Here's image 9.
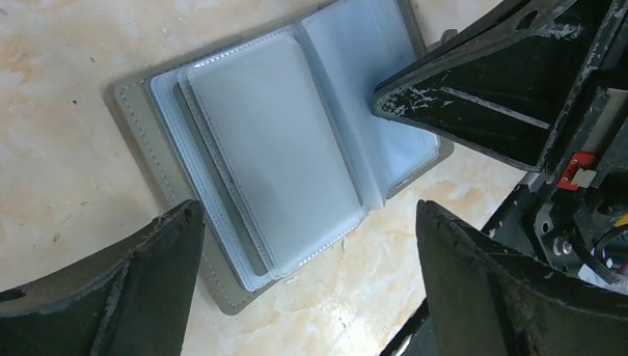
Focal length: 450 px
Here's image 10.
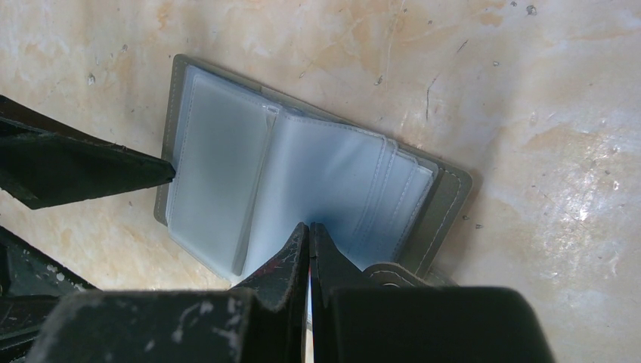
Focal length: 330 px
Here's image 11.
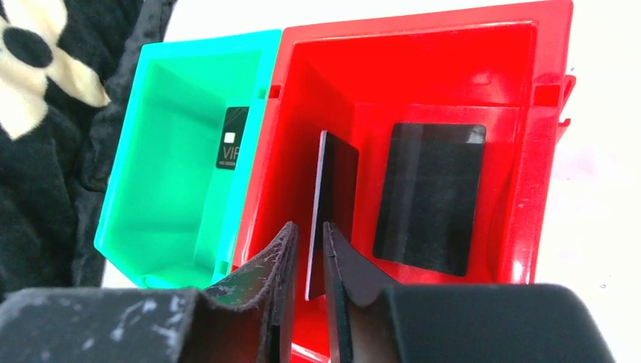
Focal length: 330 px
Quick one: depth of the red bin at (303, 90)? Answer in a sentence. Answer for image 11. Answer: Measured from the camera, the red bin at (303, 90) is 17.0cm away.
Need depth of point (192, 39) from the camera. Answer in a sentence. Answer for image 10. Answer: The z-distance from the camera to point (192, 39) is 17.5cm.
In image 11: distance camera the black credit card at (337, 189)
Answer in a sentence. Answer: The black credit card at (337, 189) lies at roughly 17.3cm from the camera.
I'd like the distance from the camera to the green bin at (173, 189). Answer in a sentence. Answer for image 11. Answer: The green bin at (173, 189) is at a depth of 24.9cm.
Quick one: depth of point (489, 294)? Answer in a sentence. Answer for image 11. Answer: The distance from the camera to point (489, 294) is 3.4cm.
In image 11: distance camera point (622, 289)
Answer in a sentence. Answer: Point (622, 289) lies at roughly 14.8cm from the camera.
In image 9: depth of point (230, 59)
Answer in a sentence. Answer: The camera depth at point (230, 59) is 17.9cm.
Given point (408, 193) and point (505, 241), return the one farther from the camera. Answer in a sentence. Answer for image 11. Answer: When point (408, 193) and point (505, 241) are compared by camera distance, the farther is point (408, 193).
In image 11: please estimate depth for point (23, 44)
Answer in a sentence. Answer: Point (23, 44) has a depth from the camera of 28.0cm.
